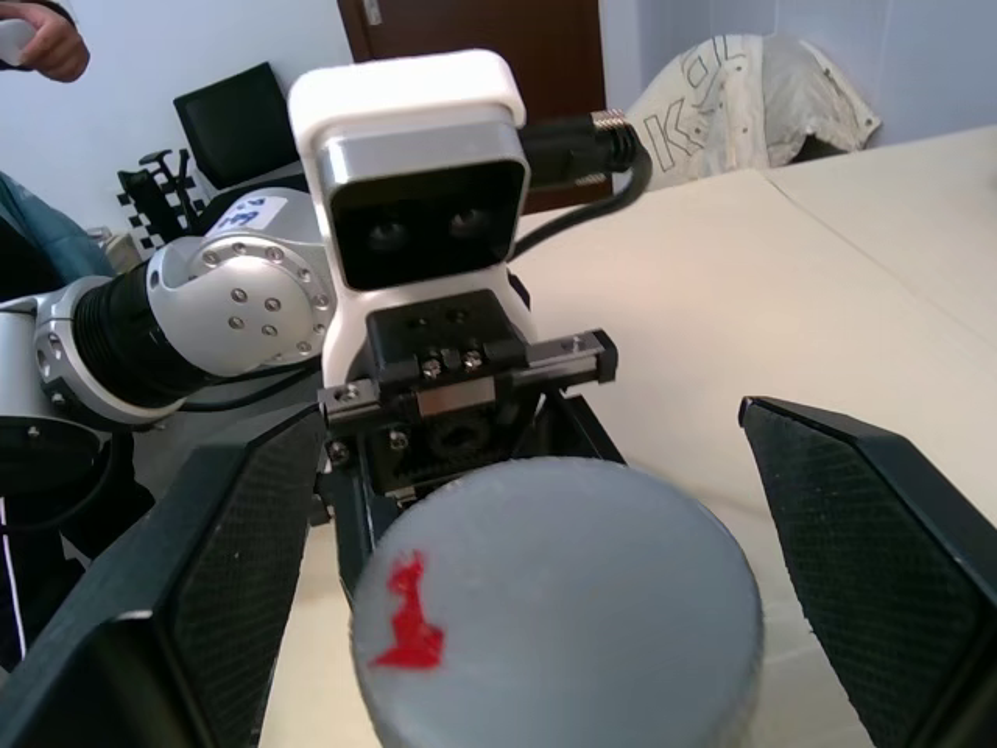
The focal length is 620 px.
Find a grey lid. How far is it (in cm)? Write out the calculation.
Pixel: (580, 611)
Opposite edges: (354, 603), (759, 603)
Size in pixels = 759 - 354 = 405 px
Physical size ~ 4.8 cm
Depth = focal length * physical size / size in pixels = 620 * 4.8 / 405 = 7.3 cm
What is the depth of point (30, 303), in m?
0.248
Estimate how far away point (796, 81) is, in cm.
106.2
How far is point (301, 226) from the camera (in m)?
0.223
